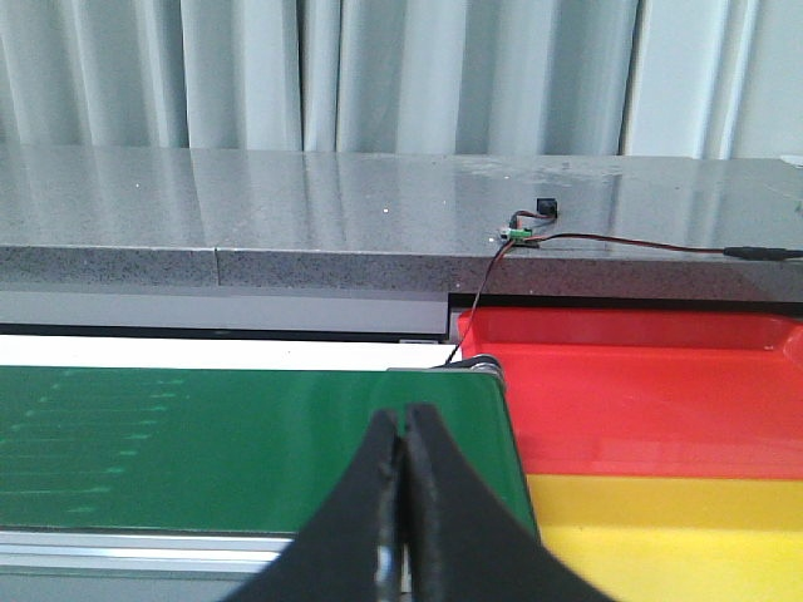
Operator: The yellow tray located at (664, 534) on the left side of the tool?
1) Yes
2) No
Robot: 2)
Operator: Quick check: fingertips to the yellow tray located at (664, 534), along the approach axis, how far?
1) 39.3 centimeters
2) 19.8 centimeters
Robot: 2)
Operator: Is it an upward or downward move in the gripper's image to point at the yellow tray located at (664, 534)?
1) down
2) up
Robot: 1)
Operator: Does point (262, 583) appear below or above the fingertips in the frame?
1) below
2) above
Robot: 1)
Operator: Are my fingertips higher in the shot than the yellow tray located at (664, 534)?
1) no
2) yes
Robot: 2)
